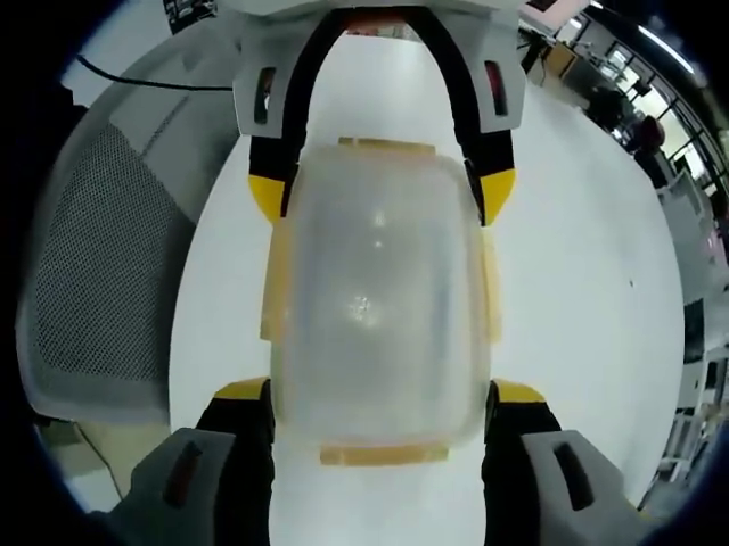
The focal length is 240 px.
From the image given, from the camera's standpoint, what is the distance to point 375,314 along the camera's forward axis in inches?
5.88

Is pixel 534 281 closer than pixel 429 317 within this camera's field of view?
No

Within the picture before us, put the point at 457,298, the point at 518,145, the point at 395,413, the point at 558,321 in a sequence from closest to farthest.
1. the point at 395,413
2. the point at 457,298
3. the point at 558,321
4. the point at 518,145

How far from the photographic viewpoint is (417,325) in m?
0.148

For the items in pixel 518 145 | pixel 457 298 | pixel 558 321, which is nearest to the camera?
pixel 457 298

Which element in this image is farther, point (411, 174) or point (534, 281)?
point (534, 281)

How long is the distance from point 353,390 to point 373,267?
0.079 meters

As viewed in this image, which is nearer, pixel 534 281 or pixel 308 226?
pixel 308 226

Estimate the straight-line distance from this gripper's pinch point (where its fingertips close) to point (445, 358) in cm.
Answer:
3.8

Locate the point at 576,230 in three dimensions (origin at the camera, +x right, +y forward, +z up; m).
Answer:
(0.259, 0.221, 0.059)

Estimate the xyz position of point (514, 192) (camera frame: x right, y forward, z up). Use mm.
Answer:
(155, 221, 93)

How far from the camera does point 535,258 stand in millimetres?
202

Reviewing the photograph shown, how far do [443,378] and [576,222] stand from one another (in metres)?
0.272

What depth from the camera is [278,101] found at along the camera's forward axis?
76 mm

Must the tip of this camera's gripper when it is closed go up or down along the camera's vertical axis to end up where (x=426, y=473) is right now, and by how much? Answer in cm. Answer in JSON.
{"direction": "down", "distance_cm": 10.6}

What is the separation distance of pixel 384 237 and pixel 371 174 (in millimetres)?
50

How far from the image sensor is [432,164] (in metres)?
0.176

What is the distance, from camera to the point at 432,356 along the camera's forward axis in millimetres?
142

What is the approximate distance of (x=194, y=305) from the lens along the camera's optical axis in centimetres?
16.7

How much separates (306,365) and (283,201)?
0.098 meters

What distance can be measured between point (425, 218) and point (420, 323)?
74mm

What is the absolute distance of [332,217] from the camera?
0.159 meters

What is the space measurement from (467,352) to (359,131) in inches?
9.17

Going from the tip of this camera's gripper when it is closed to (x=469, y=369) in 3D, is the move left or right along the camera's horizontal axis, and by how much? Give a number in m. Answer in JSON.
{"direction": "right", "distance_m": 0.052}

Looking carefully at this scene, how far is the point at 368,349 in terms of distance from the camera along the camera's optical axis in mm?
143

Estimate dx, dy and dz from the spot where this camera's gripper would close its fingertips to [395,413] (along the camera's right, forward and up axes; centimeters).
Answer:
(0.3, 0.4, -2.9)

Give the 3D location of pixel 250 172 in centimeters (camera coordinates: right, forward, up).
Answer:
(-6.3, 10.3, 5.4)
